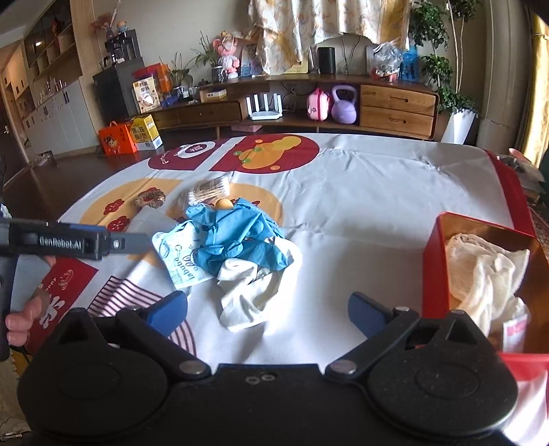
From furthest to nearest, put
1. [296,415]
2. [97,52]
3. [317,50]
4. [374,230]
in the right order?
[97,52], [317,50], [374,230], [296,415]

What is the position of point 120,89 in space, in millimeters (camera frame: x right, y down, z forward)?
(-1391, -1354, 1822)

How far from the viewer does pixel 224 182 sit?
439 mm

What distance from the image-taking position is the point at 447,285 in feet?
0.610

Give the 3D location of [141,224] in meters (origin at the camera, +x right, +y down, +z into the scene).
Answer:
(-0.206, -0.015, 0.376)

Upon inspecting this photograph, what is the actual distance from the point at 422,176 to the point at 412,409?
1.673 feet

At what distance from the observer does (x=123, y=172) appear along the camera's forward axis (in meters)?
0.622

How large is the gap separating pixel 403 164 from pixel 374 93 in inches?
47.12

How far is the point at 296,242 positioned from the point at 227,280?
0.350 feet

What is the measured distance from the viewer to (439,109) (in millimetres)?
1216

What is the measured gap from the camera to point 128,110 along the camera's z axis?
1.974 meters

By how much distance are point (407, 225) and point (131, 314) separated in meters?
0.372

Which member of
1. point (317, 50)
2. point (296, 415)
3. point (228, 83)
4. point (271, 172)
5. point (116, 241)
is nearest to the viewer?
point (296, 415)

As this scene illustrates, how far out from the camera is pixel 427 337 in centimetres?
7.5

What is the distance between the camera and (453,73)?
1113 mm

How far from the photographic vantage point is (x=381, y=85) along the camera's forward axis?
50.79 inches

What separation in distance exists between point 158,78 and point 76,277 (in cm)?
234.1

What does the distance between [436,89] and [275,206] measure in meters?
1.666

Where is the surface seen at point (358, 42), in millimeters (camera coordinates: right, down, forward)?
(648, -1389, 1389)

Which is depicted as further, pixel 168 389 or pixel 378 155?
pixel 378 155

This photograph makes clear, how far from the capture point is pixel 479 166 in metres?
0.381

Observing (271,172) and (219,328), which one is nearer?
(219,328)

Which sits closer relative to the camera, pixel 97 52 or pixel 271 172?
pixel 271 172
